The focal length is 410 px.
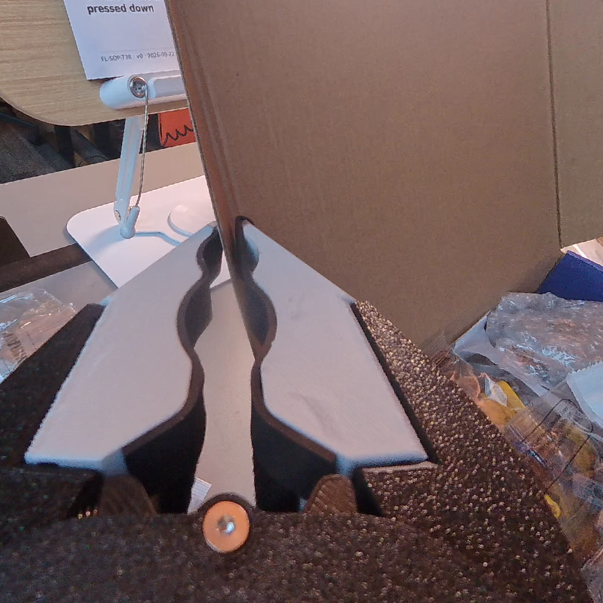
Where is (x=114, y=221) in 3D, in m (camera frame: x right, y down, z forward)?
(-0.192, -0.083, 0.379)

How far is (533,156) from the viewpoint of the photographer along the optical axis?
322 mm

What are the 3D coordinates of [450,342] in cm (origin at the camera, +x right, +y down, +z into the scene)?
(9.4, 2.4, 29.3)

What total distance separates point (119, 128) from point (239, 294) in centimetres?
230.9

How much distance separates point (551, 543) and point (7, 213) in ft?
1.52

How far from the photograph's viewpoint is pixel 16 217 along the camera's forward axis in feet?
1.18

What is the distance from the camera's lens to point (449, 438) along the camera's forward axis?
75 millimetres

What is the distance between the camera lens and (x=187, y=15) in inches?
5.43

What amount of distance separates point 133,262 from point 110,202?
0.12m

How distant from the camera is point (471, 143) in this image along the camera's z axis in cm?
26.9

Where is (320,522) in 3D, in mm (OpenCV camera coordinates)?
(2, 28, 56)

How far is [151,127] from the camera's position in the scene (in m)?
2.03

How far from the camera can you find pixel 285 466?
0.08m

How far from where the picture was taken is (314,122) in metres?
0.18

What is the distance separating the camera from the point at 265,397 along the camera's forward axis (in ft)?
0.24
